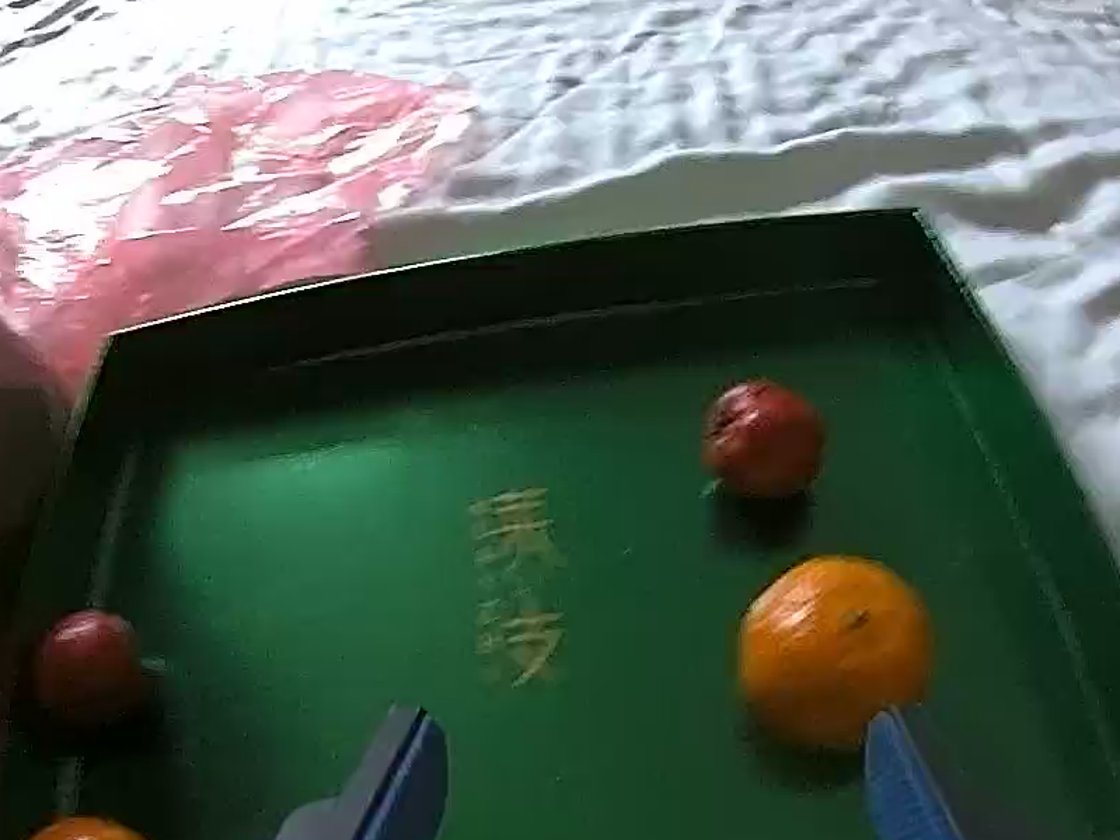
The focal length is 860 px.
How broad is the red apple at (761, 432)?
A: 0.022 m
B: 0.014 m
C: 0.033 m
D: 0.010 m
C
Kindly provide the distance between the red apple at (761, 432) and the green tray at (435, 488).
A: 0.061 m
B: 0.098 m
B
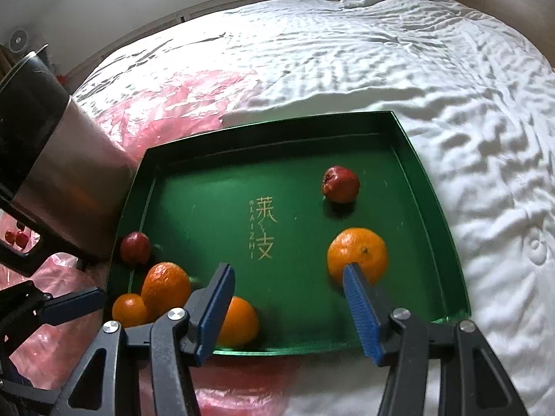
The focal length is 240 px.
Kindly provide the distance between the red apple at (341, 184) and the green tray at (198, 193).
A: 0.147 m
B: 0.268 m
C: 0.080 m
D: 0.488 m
A
